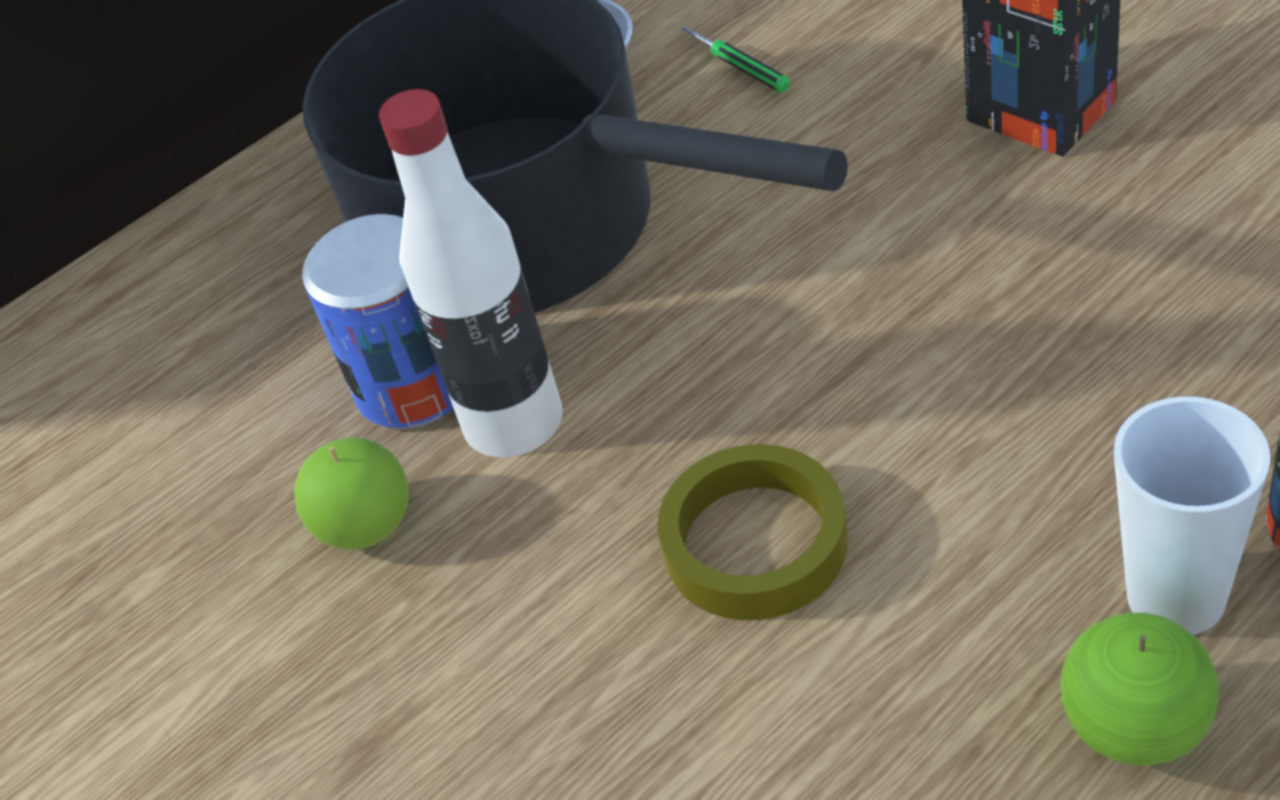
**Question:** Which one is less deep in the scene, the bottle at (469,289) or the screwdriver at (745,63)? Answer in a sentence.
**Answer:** The nearer one is the bottle.

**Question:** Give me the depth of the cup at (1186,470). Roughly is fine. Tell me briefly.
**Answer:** Somewhere near 84 centimeters.

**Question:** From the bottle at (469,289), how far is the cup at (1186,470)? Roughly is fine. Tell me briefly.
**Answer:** Best guess: 37 centimeters.

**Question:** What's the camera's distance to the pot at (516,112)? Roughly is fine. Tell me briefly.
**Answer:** Somewhere near 120 centimeters.

